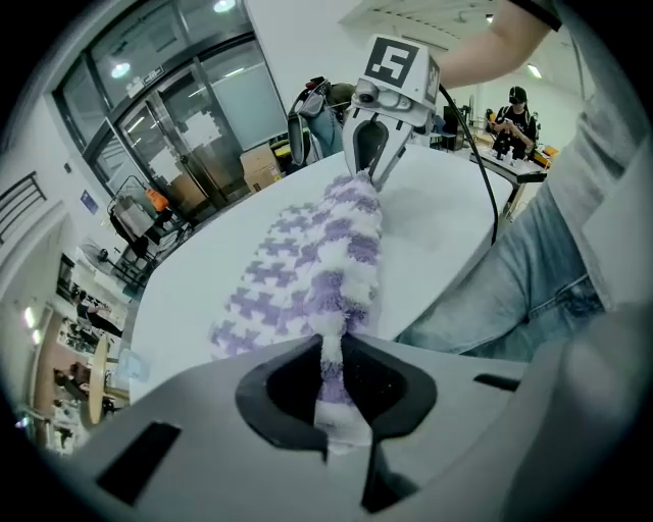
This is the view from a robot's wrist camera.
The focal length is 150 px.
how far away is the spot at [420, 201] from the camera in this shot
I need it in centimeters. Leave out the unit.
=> 30.2
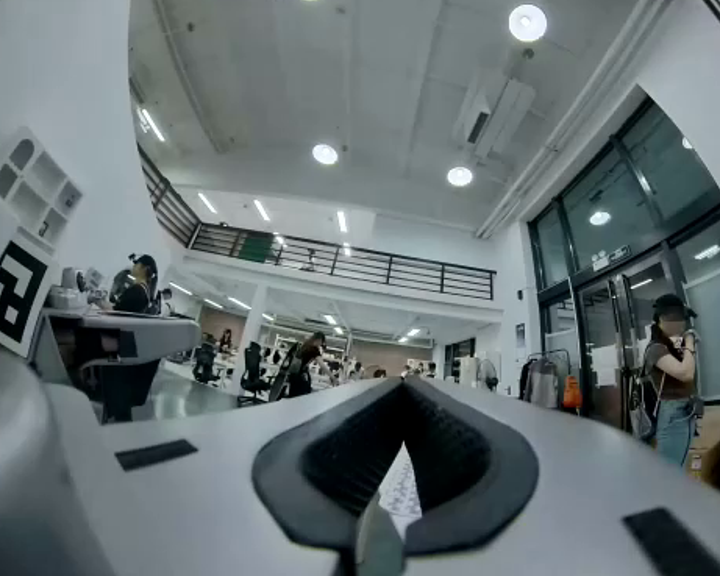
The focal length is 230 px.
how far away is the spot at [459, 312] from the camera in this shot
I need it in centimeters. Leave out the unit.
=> 499.2
